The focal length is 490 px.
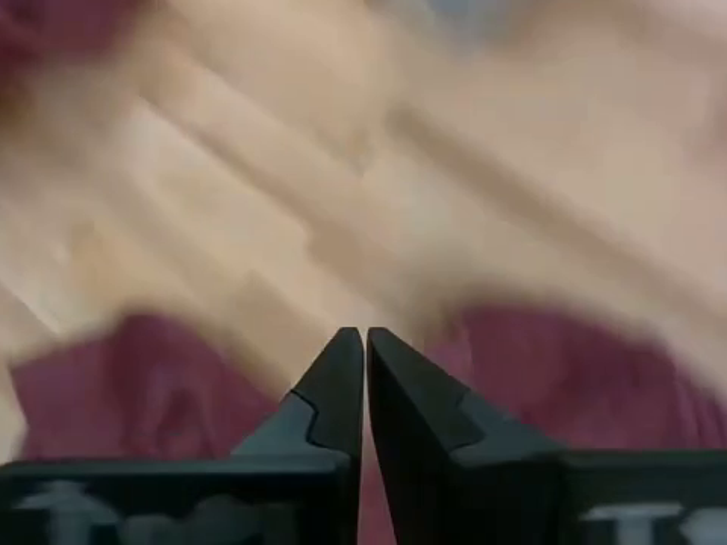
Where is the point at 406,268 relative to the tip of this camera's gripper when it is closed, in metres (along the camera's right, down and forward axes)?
(0.022, -0.020, 0.176)

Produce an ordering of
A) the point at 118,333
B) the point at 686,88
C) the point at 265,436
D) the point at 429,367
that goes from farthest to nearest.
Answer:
1. the point at 118,333
2. the point at 686,88
3. the point at 429,367
4. the point at 265,436

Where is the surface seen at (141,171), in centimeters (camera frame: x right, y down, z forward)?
(-14.9, -6.8, 32.0)

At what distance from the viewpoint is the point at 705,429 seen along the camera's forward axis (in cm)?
24.1

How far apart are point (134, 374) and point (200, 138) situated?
15.3cm

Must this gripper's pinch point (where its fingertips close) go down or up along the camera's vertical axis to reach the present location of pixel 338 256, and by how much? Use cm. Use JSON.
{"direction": "up", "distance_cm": 2.7}

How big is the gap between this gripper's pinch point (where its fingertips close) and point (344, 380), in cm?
3.1

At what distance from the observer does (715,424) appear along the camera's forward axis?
0.788 feet

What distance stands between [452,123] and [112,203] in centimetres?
23.0

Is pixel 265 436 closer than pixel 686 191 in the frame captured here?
Yes

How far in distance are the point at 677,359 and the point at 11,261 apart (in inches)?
17.26

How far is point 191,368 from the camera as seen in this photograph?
285mm

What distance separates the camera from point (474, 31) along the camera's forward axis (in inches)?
10.39

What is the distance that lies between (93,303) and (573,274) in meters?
0.310

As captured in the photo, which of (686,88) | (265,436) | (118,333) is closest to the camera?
(265,436)

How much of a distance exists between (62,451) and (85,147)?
20.2 cm

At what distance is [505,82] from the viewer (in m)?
0.265

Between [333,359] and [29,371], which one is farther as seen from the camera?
[29,371]

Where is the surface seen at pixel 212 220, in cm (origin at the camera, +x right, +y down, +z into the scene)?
(-9.7, -3.3, 30.9)

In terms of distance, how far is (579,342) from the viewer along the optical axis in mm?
257

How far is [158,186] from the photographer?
317mm

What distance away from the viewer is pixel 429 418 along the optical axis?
0.069 m

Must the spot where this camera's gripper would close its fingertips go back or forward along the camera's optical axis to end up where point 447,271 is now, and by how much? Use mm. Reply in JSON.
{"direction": "forward", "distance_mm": 171}

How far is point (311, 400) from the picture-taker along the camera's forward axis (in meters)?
0.071

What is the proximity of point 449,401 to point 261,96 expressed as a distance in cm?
26.9

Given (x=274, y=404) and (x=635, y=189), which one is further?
(x=274, y=404)

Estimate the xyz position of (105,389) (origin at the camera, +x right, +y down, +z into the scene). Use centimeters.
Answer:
(-15.4, 7.0, 28.1)
